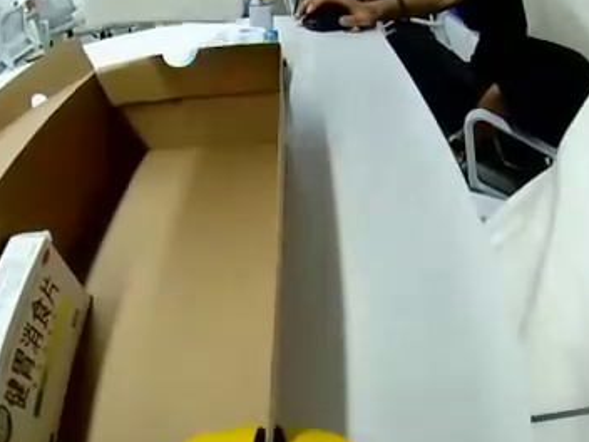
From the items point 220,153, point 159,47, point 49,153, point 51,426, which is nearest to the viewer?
point 51,426

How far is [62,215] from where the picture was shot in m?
0.20

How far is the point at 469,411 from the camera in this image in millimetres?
159

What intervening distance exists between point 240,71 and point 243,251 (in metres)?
0.14

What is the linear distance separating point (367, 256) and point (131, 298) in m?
0.15

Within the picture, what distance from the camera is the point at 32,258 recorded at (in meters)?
0.14

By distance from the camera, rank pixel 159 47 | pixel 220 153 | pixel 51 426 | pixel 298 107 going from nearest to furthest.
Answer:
pixel 51 426 < pixel 220 153 < pixel 298 107 < pixel 159 47

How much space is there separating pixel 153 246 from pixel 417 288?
177 mm

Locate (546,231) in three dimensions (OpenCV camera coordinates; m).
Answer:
(0.215, 0.000, 0.244)

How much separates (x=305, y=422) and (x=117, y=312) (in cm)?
12.9

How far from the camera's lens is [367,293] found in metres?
0.21

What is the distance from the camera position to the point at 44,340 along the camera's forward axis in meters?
0.14

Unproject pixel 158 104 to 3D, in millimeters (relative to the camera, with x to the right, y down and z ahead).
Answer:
(-109, -100, 267)

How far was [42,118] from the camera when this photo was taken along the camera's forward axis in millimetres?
192

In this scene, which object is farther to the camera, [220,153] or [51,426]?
[220,153]

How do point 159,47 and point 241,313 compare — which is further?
point 159,47

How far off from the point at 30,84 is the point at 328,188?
28.6cm

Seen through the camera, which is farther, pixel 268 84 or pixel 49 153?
pixel 268 84

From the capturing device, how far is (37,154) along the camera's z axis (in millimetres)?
176

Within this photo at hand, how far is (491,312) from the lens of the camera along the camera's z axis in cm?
20.3

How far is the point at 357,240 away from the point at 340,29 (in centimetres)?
51.2

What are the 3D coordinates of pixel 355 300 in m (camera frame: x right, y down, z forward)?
(0.037, 0.047, 0.207)

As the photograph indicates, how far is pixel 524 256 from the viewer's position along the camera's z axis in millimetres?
235
